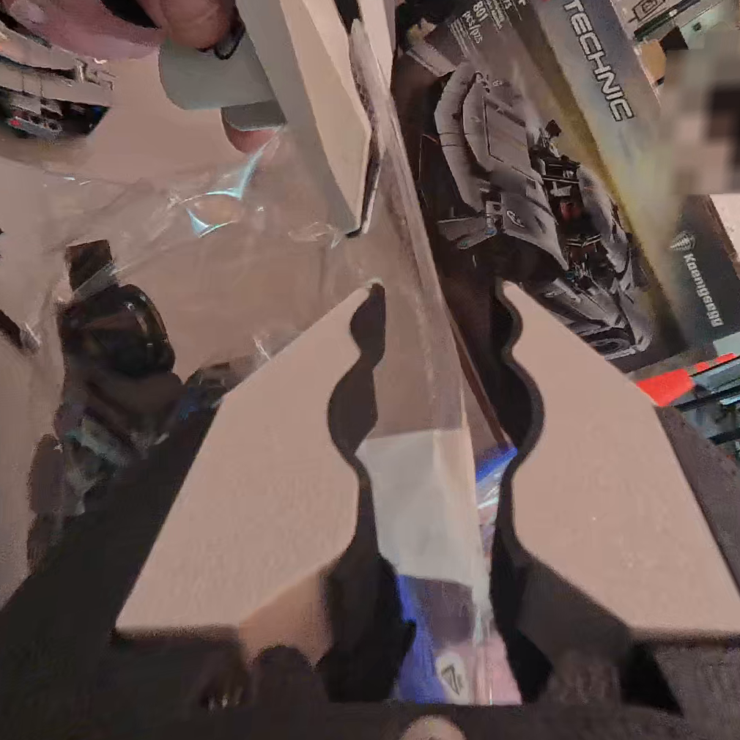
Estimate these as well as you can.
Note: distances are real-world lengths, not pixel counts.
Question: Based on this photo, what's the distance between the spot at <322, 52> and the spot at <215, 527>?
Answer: About 12 centimetres.

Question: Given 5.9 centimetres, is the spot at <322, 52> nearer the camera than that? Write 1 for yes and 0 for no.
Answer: 0

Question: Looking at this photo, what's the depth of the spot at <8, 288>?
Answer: I'd say 30 centimetres.

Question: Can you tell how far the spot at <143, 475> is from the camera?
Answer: 9 centimetres from the camera.

